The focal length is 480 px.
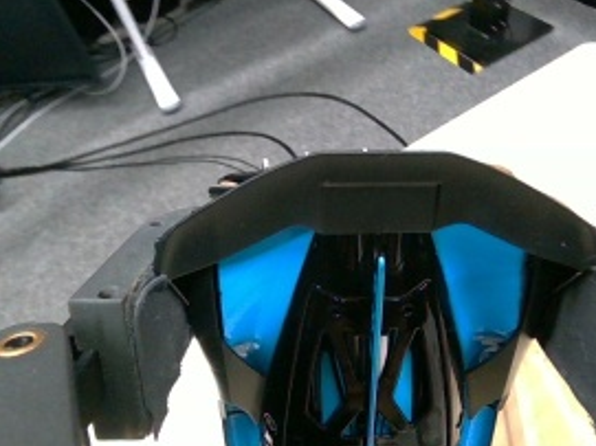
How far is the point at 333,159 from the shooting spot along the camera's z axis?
0.065m

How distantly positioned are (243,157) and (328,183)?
4.568 ft

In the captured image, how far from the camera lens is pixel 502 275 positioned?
0.265 feet

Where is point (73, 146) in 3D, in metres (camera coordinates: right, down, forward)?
(-0.755, -0.261, 1.646)

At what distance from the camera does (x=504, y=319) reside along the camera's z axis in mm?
84

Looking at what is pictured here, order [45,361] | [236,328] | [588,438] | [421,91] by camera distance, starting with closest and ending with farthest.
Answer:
[45,361] → [236,328] → [588,438] → [421,91]

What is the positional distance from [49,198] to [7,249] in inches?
7.58

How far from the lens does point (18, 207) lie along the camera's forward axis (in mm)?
1511

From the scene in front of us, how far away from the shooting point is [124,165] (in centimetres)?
153.3

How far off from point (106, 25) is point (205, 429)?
6.201ft

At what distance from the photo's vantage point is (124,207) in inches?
55.92

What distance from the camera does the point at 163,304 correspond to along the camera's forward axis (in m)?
0.077

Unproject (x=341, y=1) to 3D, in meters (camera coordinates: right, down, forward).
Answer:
(0.175, -0.875, 1.858)

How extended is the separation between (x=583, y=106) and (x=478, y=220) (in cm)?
49.8

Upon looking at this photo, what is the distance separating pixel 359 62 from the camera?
1590mm

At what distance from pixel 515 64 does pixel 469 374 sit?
154.1 centimetres

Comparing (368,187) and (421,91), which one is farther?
(421,91)

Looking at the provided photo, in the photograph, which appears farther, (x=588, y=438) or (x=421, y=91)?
(x=421, y=91)

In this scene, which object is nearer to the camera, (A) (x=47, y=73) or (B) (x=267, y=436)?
(B) (x=267, y=436)

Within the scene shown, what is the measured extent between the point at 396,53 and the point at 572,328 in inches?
64.43

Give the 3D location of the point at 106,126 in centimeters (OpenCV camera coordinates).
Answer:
(-65.5, -33.3, 167.1)

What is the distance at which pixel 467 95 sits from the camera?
139.4cm

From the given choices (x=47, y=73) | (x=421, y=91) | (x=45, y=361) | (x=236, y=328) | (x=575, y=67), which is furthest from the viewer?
(x=47, y=73)
